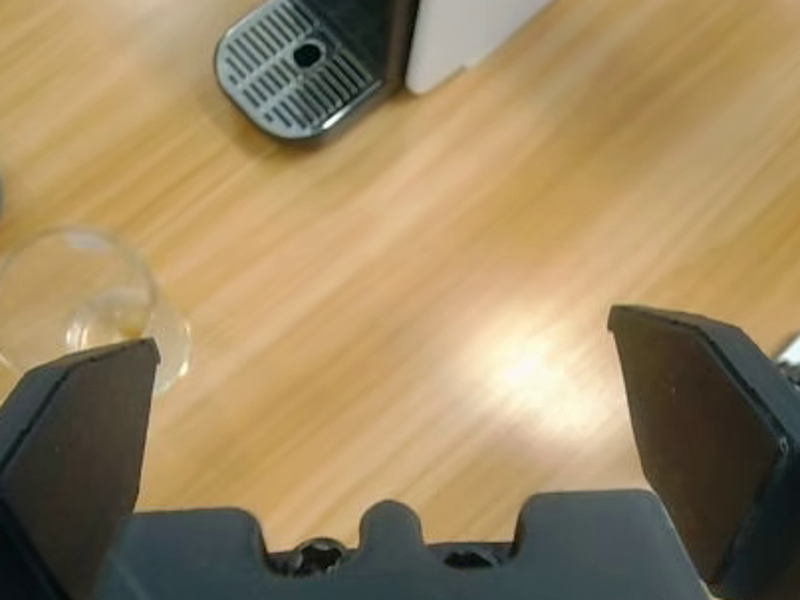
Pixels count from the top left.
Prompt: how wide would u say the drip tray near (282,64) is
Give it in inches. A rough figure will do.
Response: Approximately 3 inches

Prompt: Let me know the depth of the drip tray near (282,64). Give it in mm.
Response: Approximately 338 millimetres

